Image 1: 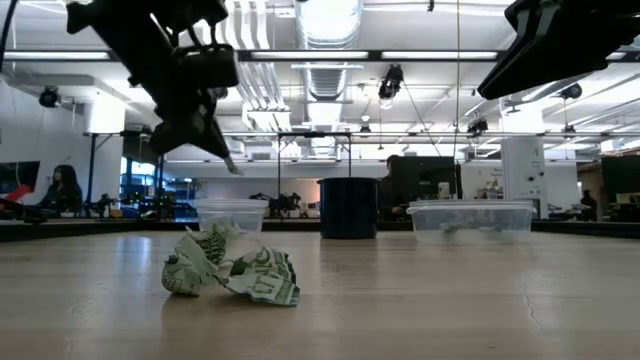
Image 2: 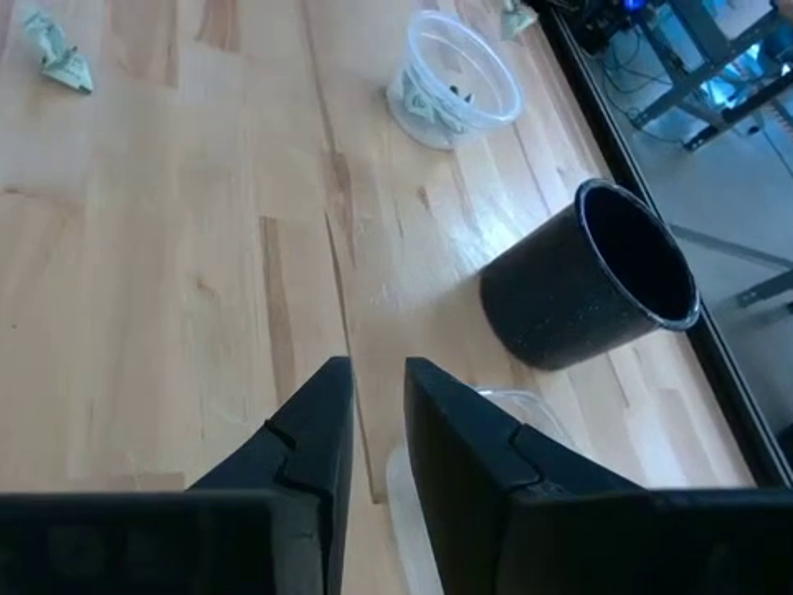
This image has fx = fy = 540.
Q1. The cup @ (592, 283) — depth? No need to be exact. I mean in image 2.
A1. 29 cm

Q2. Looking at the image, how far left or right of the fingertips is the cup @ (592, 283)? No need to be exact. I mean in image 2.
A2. 13 cm right

